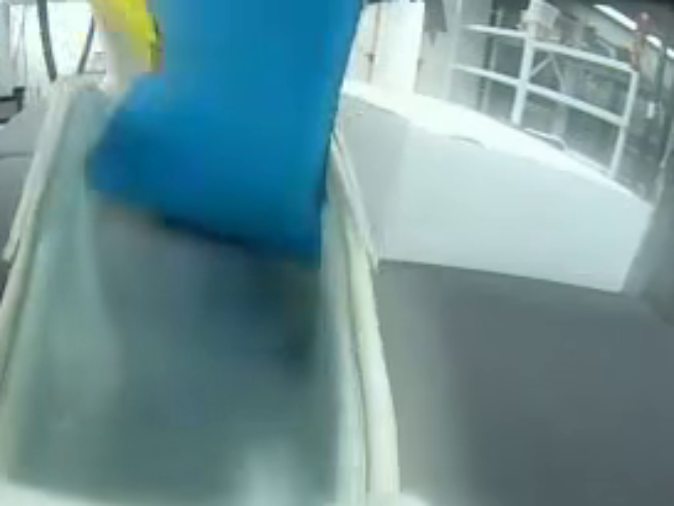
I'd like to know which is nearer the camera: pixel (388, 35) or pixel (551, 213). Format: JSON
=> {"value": "pixel (551, 213)"}
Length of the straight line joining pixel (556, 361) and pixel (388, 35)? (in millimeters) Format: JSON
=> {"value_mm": 4879}
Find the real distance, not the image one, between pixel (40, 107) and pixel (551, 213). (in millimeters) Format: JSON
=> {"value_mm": 822}
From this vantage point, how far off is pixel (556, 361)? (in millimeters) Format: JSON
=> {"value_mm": 307}
